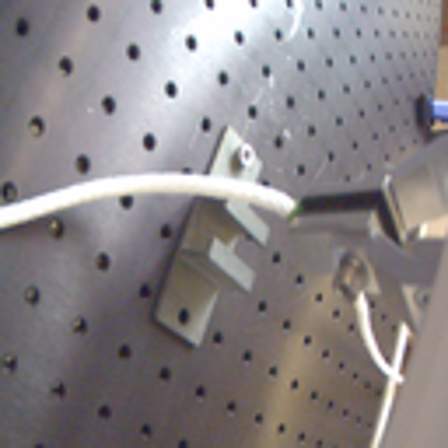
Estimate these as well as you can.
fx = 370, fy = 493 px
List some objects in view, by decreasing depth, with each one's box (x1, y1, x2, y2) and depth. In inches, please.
- metal bracket: [154, 130, 270, 346]; 7.0 in
- white cable: [0, 172, 294, 231]; 5.7 in

